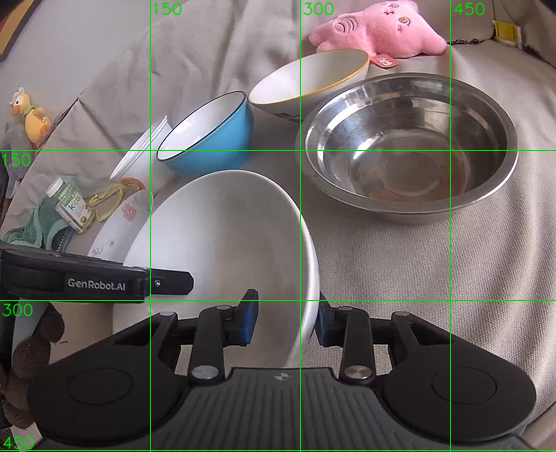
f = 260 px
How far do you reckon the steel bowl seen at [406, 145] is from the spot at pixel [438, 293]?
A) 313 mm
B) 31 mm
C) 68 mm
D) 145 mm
D
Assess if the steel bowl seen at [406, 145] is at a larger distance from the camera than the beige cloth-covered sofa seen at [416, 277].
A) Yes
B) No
A
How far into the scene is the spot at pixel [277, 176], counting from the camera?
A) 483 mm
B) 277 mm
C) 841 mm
B
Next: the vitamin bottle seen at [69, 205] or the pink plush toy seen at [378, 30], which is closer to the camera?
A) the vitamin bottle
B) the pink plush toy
B
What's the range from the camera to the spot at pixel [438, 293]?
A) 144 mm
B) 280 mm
A
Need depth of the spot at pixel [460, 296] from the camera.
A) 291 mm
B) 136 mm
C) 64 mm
B
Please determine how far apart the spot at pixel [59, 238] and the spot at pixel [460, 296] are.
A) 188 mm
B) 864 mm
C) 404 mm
B
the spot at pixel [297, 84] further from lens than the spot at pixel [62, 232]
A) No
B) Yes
A
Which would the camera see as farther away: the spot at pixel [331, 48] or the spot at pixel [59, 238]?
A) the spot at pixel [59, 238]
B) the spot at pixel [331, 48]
A
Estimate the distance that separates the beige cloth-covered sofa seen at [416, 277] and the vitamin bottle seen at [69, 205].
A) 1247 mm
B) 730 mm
B
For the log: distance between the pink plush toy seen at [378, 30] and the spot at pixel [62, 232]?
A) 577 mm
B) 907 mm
B
